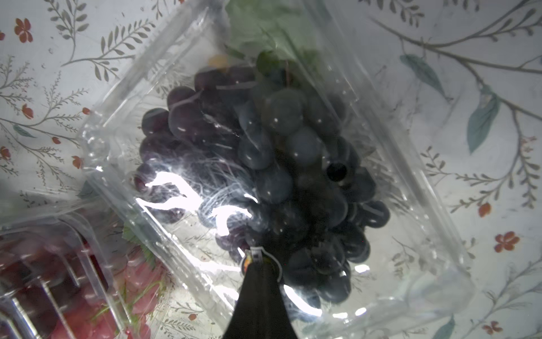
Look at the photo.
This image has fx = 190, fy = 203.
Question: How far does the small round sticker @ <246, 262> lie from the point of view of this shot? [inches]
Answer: About 3.6 in

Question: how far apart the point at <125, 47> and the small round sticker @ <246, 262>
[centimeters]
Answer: About 16.2 cm

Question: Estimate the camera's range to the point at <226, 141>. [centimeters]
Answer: About 9.1 cm

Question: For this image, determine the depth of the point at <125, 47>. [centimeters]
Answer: About 13.9 cm

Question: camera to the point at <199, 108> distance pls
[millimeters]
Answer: About 92 mm

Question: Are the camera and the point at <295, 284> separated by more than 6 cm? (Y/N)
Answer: Y

